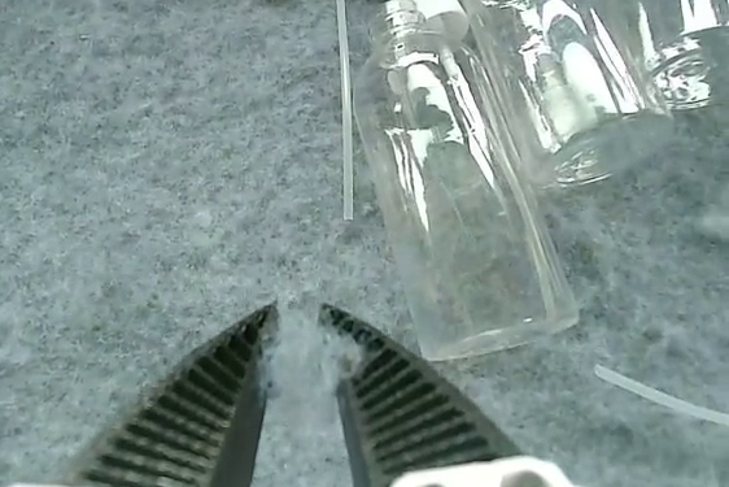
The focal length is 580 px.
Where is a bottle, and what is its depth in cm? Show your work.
Location: (479, 268)
Edges: (377, 195), (508, 156)
Size in pixels = √((508 - 377)² + (195 - 156)²) = 137 px
Physical size ≈ 4.6 cm
Depth = focal length × physical size / size in pixels = 580 × 4.6 / 137 = 19.5 cm
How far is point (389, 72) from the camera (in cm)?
20.8
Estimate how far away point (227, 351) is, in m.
0.116
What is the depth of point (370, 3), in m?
0.222
